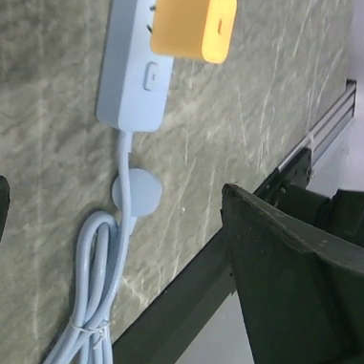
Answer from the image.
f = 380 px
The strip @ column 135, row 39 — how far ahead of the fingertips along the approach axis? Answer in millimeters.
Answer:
~119 mm
